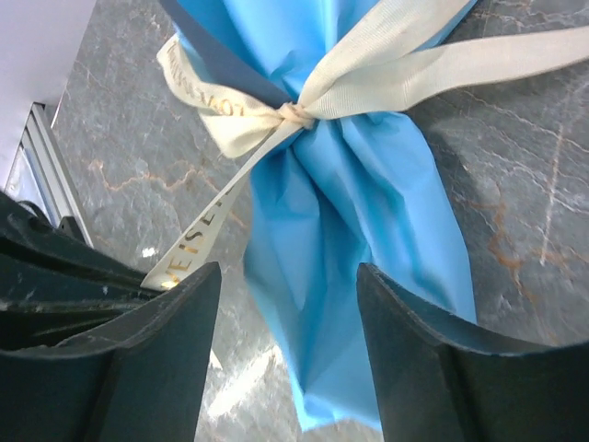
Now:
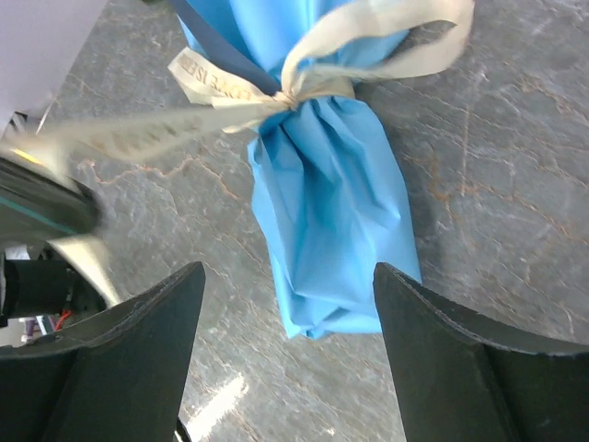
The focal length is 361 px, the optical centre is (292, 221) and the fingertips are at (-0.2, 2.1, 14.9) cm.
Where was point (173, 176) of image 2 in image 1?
[176, 189]
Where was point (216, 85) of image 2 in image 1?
[203, 98]
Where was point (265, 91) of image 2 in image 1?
[266, 102]
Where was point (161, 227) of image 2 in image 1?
[166, 247]
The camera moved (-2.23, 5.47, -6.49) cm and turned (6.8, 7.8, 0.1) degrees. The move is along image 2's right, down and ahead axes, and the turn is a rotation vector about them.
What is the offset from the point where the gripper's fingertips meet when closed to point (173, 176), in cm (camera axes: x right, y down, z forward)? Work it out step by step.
Same point in image 1: (176, 189)
Lens distortion: small
Corrected for the turn = (176, 189) rotated by (-6.8, -7.8, -0.1) degrees = (119, 232)
Shift in y = 232 - 176 = 56 px
Pixels from centre = 232 - 221 = 11 px
Depth = (focal length * move down - pixels from centre * move ahead) / shift = (361 * 5.47 - 11 * (-6.49)) / 56 = (1974.67 - (-71.39)) / 56 = 2046.06 / 56 = 36.5 cm
Right of the camera = (x - centre x) * depth / focal length = (173 - 292) * 36.5 / 361 = -12.0 cm
Down from the camera = (y - centre y) * depth / focal length = (176 - 221) * 36.5 / 361 = -4.5 cm
Offset = (right, down, depth) - fingertips = (-12.0, -4.5, 36.5) - (-0.2, 2.1, 14.9) = (-11.8, -6.6, 21.6) cm
Between the fingers? no
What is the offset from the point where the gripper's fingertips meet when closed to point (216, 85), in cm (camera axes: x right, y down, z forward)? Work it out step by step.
Same point in image 1: (203, 98)
Lens distortion: small
Corrected for the turn = (203, 98) rotated by (-6.8, -7.8, -0.1) degrees = (152, 140)
Shift in x = 152 - 216 = -64 px
Pixels from centre = 152 - 292 = -140 px
Depth = (focal length * move right - pixels from centre * move ahead) / shift = (361 * (-2.23) - (-140) * (-6.49)) / (-64) = (-805.03 - 908.6) / (-64) = -1713.63 / (-64) = 26.8 cm
Right of the camera: about -5.7 cm
Down from the camera: about -10.2 cm
Offset = (right, down, depth) - fingertips = (-5.7, -10.2, 26.8) - (-0.2, 2.1, 14.9) = (-5.5, -12.3, 11.9) cm
Between the fingers? no
